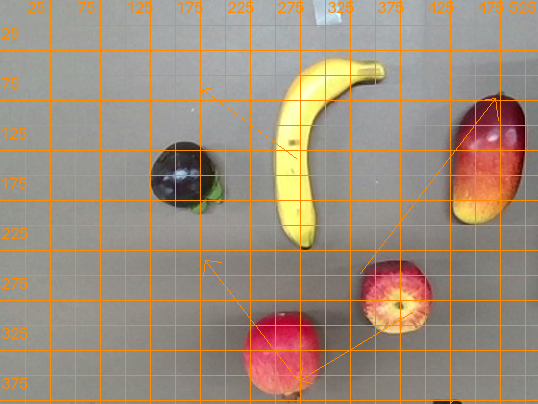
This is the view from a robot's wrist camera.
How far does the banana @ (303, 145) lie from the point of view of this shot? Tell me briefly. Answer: Estimated at 52.9 cm.
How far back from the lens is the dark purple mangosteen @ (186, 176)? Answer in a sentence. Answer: I'd say 52.5 cm.
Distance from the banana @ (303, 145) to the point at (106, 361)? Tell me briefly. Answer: 31.7 cm
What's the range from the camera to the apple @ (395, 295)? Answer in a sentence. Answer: I'd estimate 51.7 cm.
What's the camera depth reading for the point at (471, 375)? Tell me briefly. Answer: Approximately 58.3 cm.
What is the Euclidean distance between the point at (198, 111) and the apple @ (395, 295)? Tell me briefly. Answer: Best guess: 26.1 cm.
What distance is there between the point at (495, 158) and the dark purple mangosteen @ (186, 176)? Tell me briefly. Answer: Looks like 27.9 cm.
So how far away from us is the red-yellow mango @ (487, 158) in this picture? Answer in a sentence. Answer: The camera is 49.5 cm from the red-yellow mango @ (487, 158).
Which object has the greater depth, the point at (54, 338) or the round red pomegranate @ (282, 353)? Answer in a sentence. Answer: I think the point at (54, 338).
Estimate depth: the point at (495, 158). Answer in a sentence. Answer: Its depth is about 49.3 cm.
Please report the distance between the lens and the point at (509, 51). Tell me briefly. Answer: Roughly 53.0 cm from the viewpoint.
